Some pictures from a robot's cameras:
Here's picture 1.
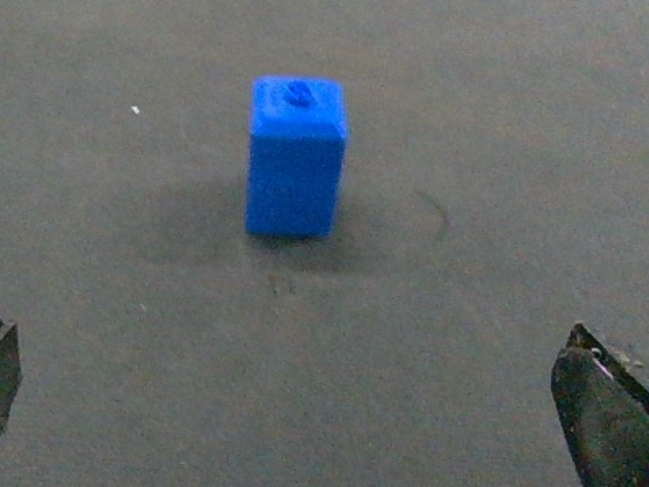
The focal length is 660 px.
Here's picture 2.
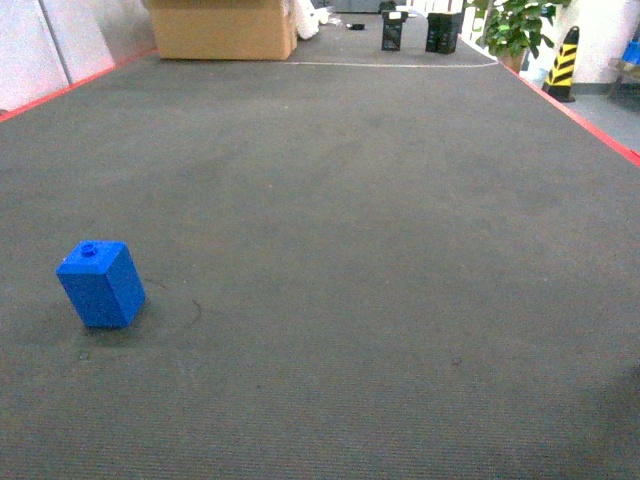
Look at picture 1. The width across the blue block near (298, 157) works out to forty-four millimetres.
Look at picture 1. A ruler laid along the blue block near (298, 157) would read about eighty-two millimetres.
